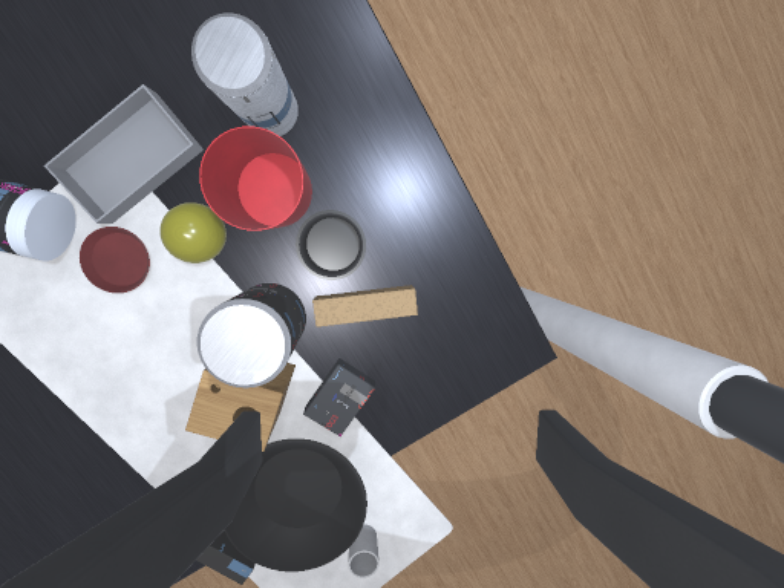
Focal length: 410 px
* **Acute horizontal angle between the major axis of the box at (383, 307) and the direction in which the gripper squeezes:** 6°
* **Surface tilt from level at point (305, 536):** 42°
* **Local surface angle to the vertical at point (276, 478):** 90°
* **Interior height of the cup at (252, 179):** 9.2 cm
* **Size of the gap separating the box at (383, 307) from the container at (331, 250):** 1.9 cm
